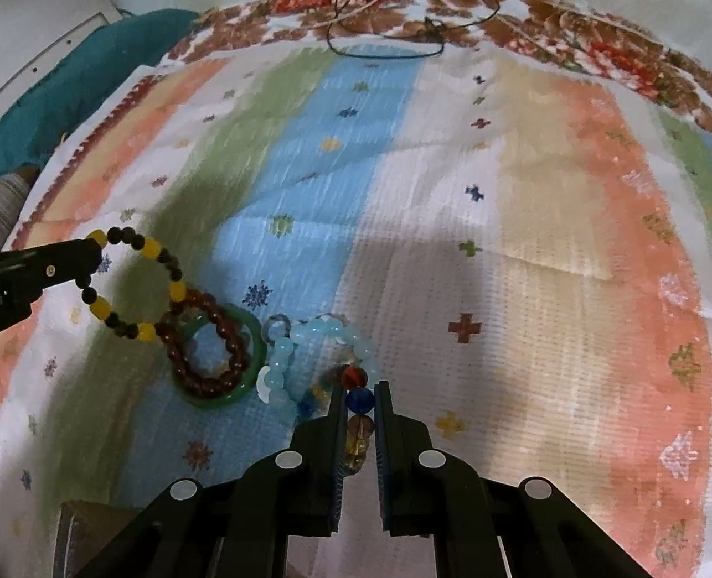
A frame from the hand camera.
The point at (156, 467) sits 17.4cm from the camera.
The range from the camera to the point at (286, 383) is 19.5cm.
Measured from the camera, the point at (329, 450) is 7.9cm away.
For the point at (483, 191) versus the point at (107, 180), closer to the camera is the point at (483, 191).
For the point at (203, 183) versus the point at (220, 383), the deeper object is the point at (203, 183).
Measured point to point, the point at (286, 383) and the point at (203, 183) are 22.6cm apart.
